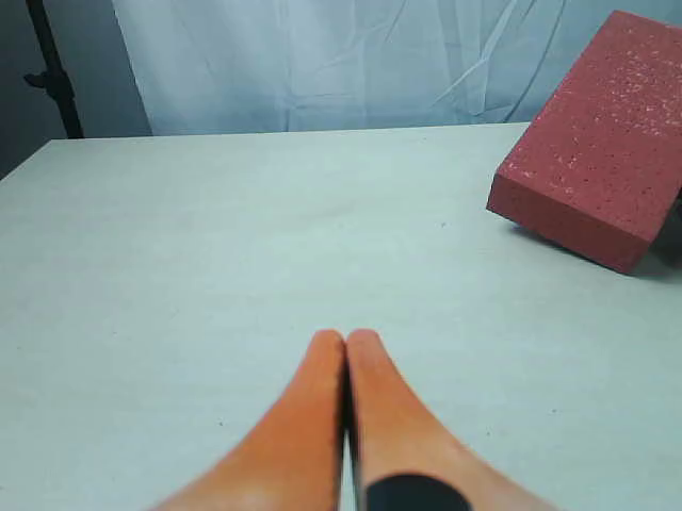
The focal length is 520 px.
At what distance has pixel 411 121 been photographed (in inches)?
28.11

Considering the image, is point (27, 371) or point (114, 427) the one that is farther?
point (27, 371)

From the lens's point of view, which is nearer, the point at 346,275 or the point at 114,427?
the point at 114,427

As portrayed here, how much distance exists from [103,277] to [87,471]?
7.14 inches

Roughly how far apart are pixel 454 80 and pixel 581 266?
13.82 inches

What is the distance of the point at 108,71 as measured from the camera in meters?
0.714

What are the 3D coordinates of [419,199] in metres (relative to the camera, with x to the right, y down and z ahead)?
(0.078, -0.032, 0.515)

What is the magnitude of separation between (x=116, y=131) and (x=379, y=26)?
15.83 inches

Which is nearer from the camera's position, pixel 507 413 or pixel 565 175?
pixel 507 413

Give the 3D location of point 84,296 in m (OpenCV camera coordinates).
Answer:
(-0.200, 0.051, 0.416)

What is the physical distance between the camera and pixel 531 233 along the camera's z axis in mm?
456

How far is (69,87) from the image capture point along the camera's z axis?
2.353ft

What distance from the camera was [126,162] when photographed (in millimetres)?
624

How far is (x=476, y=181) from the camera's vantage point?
21.23 inches

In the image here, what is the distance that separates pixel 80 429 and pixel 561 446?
0.273 meters

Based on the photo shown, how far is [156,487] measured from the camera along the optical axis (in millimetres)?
280

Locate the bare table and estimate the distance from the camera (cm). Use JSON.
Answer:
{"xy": [214, 235], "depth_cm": 48.1}

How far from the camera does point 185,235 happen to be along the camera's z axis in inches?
19.01
